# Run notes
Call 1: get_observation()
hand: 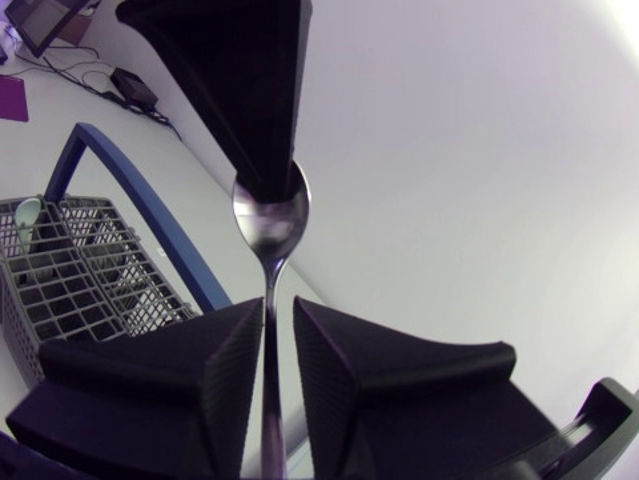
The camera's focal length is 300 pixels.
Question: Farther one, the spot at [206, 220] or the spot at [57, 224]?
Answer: The spot at [206, 220]

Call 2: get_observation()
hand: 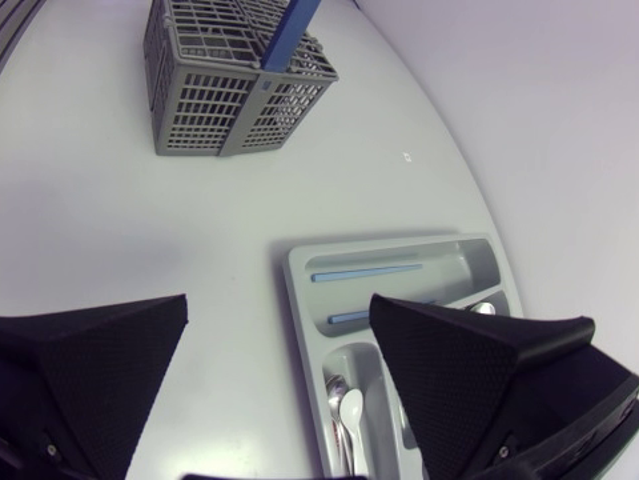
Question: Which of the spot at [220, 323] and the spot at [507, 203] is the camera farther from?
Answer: The spot at [507, 203]

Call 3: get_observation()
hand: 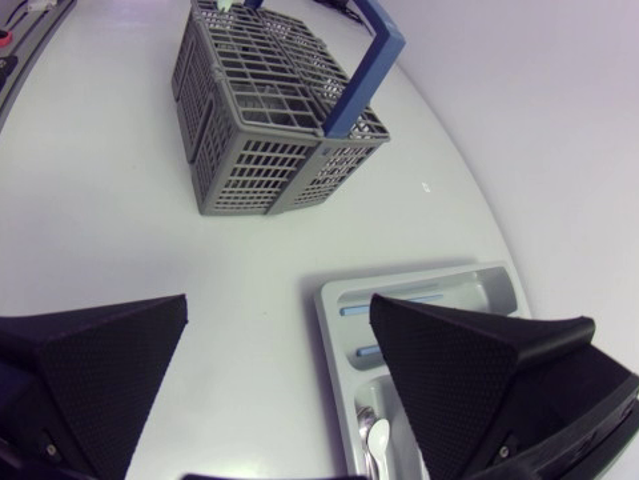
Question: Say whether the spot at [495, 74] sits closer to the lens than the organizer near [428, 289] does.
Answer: No

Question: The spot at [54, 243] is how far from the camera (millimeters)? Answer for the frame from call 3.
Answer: 174 mm

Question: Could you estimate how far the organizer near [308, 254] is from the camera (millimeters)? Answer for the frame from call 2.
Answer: 262 mm

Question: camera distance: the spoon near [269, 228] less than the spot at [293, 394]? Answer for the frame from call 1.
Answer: Yes

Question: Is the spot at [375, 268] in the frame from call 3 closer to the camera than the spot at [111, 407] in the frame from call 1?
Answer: No

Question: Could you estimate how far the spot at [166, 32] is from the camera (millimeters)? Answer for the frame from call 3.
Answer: 356 mm

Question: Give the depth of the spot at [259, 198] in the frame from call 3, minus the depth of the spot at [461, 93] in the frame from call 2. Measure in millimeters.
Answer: -373 mm

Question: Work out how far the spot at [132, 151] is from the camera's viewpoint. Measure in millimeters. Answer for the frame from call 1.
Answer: 616 mm

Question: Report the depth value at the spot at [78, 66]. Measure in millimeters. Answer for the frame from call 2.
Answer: 227 mm

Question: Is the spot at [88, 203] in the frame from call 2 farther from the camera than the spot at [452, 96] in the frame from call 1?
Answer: No

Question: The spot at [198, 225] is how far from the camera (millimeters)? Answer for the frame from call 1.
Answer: 612 mm

